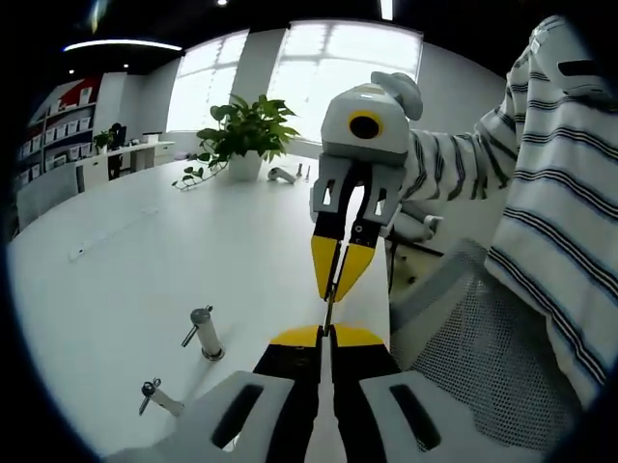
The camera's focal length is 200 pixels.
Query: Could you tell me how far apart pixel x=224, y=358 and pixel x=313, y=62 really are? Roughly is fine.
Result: About 283 cm
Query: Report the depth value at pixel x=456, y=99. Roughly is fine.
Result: About 155 cm
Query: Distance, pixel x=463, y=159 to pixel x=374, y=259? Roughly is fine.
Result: About 27 cm
